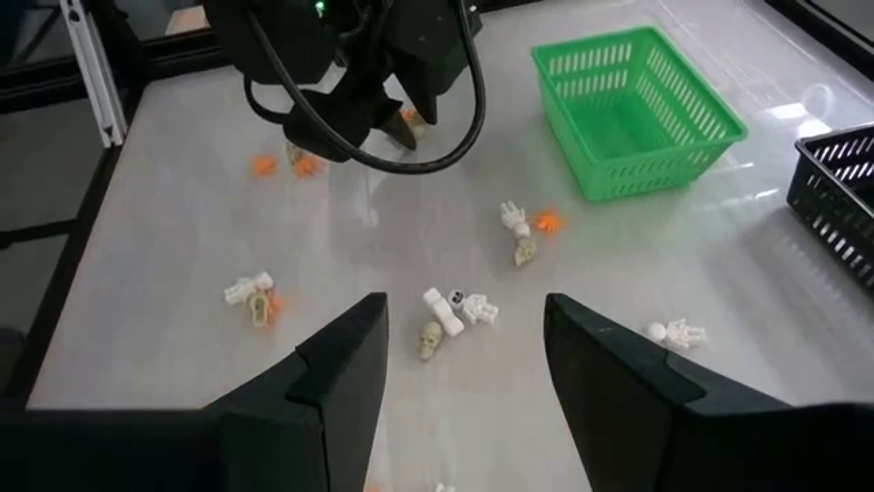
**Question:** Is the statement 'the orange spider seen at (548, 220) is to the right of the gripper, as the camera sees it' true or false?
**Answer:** true

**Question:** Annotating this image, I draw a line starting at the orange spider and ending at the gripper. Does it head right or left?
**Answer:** left

